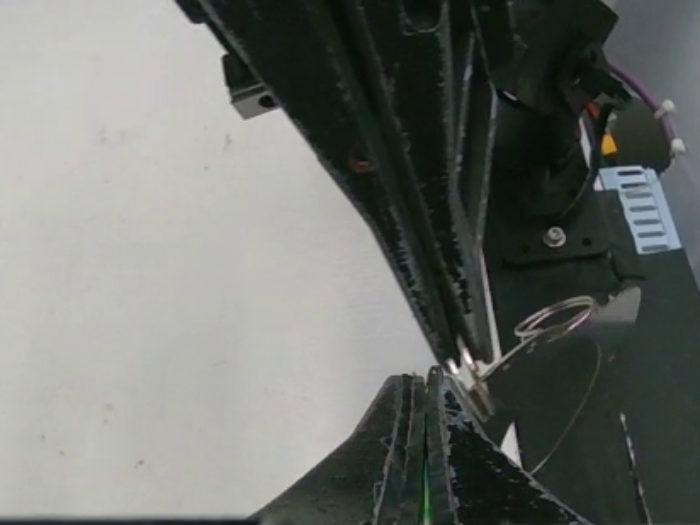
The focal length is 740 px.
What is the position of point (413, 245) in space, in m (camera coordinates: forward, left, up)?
(0.159, -0.014, 0.004)

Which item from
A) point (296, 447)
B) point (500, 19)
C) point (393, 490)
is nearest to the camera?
point (393, 490)

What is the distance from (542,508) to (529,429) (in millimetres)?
348

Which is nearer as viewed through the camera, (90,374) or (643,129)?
(90,374)

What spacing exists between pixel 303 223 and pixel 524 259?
0.15 m

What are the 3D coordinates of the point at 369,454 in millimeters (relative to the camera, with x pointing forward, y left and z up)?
(99, -3, -26)

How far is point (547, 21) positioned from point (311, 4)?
280 mm

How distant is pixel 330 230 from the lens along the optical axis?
0.50 metres

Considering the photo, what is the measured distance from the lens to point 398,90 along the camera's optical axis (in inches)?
5.83

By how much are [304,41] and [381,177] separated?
3.0cm

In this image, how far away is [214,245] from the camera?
0.50 metres

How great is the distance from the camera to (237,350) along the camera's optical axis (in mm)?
457

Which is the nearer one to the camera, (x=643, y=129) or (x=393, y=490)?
(x=393, y=490)

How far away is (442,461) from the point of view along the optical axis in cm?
9.6

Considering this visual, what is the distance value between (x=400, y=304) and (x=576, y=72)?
17.2 centimetres

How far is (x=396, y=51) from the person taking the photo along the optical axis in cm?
14.5

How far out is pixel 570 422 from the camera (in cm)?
40.8

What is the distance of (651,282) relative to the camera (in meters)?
0.45

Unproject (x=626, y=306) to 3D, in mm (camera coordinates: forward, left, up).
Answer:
(436, -169, -27)

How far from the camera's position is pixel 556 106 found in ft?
1.37

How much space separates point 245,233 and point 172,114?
0.424ft

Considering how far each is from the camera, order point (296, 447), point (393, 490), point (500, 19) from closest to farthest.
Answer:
1. point (393, 490)
2. point (500, 19)
3. point (296, 447)

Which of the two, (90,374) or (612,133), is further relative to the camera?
(612,133)
